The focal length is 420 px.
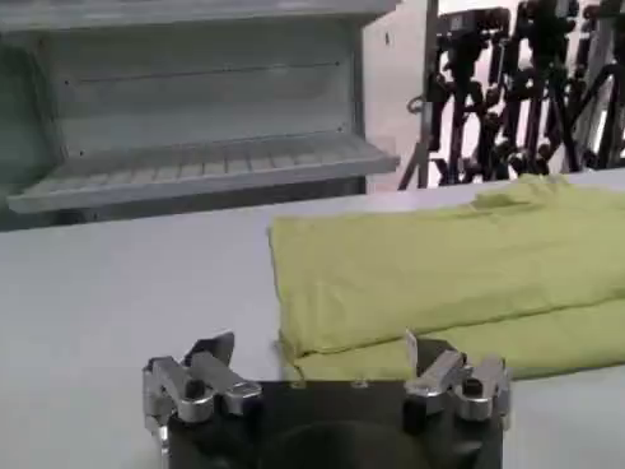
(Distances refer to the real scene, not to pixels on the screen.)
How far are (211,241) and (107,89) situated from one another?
0.921m

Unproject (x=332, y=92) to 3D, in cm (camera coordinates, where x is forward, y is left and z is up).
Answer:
(128.6, -6.0, 43.3)

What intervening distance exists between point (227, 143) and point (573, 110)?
1125 millimetres

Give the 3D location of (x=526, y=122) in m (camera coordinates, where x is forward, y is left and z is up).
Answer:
(1.262, -0.628, 0.328)

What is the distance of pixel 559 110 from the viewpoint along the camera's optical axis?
4.289ft

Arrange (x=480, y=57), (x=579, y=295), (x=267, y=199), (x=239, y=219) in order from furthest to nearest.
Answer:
1. (x=267, y=199)
2. (x=480, y=57)
3. (x=239, y=219)
4. (x=579, y=295)

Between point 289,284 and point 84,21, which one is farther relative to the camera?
point 84,21

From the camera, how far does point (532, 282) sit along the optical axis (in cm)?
36.0

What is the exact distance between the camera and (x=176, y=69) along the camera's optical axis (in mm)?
1167

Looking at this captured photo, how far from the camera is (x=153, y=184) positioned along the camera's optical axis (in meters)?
0.936

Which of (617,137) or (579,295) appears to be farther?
(617,137)

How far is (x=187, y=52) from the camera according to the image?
115.9 centimetres

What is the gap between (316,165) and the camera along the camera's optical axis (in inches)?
39.68

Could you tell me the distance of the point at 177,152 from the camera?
117.3 cm

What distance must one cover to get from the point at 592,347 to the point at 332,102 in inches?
44.42

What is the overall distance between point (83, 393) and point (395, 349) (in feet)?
0.680

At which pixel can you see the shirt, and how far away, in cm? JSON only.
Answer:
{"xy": [484, 275], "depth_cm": 37.2}

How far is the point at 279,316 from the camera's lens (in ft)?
1.080
